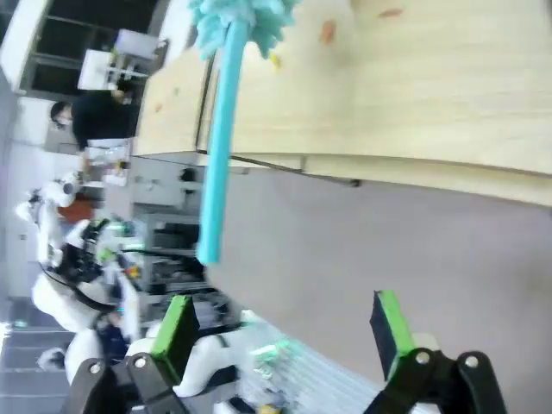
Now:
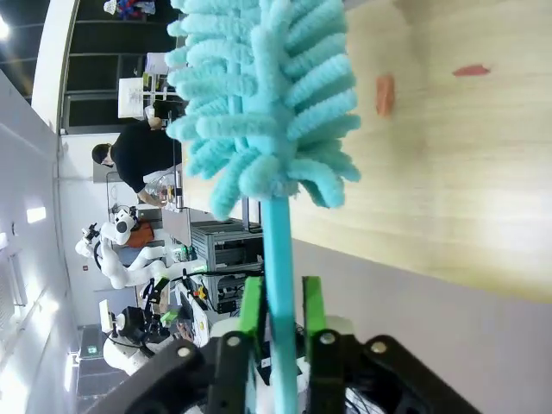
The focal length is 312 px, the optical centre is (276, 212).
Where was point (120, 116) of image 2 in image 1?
[82, 87]
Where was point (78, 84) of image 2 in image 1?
[48, 47]
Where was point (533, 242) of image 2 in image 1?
[426, 115]
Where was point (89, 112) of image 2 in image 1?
[52, 78]
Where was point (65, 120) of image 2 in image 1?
[28, 81]
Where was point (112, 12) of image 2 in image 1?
out of view
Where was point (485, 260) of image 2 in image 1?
[389, 134]
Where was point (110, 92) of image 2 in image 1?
[77, 62]
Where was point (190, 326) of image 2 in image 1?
[120, 305]
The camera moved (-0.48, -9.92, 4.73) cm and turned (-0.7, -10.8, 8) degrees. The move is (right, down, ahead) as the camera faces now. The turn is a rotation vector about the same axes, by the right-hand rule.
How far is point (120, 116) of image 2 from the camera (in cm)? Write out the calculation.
In image 1: (82, 87)
Lens distortion: too large to triangulate
Depth ~ 548.3 cm
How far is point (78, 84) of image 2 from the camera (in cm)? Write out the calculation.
In image 1: (48, 47)
Lens distortion: too large to triangulate
Depth ~ 500.9 cm
